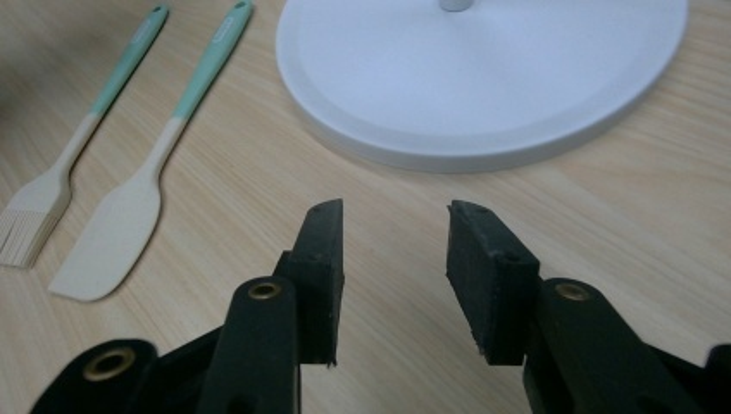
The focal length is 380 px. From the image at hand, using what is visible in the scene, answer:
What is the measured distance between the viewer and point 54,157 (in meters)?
0.23

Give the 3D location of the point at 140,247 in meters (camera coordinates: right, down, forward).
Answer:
(-0.110, 0.019, 0.183)

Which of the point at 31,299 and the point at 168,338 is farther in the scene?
the point at 31,299

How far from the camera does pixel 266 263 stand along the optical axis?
166 mm

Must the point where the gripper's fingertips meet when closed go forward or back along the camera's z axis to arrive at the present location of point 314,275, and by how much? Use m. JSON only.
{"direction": "back", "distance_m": 0.037}

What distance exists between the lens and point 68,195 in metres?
0.21

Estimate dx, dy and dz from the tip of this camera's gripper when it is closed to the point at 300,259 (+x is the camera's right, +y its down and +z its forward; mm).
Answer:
(-22, 2, -36)

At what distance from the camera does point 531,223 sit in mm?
150

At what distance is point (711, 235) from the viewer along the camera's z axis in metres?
0.13

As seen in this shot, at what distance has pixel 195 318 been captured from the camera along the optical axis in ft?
0.53

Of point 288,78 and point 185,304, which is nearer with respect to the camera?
point 185,304

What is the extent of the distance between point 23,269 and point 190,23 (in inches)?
7.32

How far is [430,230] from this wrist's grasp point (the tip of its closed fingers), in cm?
4.8

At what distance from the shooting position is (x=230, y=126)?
208 millimetres

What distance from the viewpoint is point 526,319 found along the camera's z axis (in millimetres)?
72

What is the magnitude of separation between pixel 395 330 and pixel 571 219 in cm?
8.1

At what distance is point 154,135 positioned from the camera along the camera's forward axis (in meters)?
0.22

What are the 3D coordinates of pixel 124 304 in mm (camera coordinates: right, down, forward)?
(-109, 44, 170)

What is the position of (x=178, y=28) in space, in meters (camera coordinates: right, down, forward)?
(-0.132, -0.127, 0.264)

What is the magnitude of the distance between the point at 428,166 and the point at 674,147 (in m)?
0.10

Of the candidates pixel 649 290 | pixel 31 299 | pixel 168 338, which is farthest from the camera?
pixel 31 299

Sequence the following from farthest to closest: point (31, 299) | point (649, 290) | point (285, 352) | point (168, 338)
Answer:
point (31, 299)
point (168, 338)
point (649, 290)
point (285, 352)

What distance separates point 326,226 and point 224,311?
0.09 m

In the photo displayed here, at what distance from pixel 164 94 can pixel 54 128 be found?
77 millimetres

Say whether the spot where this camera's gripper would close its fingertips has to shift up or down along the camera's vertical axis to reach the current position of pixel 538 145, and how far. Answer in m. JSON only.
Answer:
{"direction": "up", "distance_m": 0.033}

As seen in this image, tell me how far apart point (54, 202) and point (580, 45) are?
276mm
